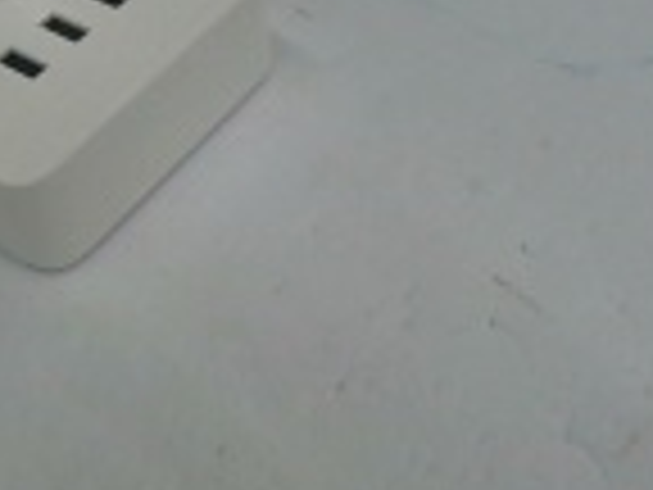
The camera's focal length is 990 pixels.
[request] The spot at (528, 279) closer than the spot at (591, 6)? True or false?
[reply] true
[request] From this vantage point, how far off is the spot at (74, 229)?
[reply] about 21.6 centimetres
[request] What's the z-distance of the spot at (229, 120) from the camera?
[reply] about 25.1 centimetres
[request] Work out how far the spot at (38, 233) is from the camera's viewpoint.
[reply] about 21.1 centimetres
